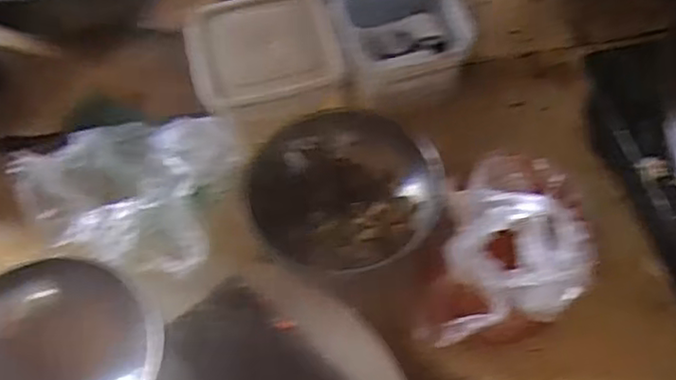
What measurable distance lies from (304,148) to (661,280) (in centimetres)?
34.4

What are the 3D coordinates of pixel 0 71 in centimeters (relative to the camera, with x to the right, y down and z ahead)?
(-38.8, -13.6, 82.8)

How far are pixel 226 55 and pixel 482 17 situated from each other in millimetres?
357

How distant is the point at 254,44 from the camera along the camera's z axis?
2.139ft

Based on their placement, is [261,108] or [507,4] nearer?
[261,108]

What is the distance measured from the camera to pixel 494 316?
537mm

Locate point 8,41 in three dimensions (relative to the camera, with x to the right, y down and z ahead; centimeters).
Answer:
(-36.8, -16.6, 80.4)

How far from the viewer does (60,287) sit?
1.728 feet

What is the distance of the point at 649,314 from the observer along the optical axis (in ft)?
1.915

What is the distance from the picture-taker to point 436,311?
59.0 centimetres

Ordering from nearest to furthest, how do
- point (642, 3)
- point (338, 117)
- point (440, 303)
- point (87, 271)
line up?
point (87, 271), point (440, 303), point (338, 117), point (642, 3)

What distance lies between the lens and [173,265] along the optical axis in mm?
575

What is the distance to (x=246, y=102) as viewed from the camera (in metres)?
0.632

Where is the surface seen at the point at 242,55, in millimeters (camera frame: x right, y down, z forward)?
(-88, -124, 647)

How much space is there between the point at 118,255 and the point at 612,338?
16.76 inches

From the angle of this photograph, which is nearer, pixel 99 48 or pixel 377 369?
pixel 377 369

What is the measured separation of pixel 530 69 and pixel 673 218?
11.22 inches

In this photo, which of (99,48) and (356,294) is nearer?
(356,294)

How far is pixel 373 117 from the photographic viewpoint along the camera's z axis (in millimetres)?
644

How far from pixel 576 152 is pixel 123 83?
1.697 feet

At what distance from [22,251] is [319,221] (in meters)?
0.295

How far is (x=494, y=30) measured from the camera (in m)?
0.841

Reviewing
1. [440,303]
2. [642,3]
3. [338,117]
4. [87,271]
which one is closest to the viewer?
[87,271]
